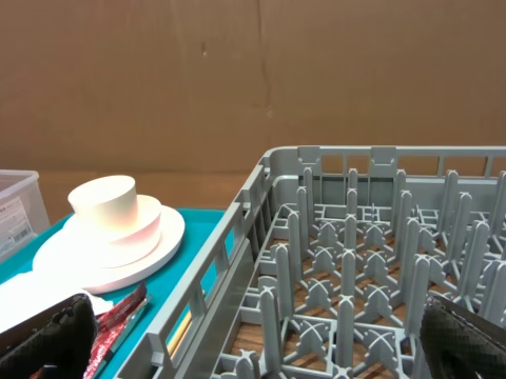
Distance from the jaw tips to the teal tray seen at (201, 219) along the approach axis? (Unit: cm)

That'd be 35.6 cm.

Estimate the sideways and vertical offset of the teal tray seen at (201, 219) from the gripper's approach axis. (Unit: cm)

You'd move 8.0 cm to the left and 17.4 cm down.

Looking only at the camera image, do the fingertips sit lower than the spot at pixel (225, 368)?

No.

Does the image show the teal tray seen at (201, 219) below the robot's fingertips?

No.

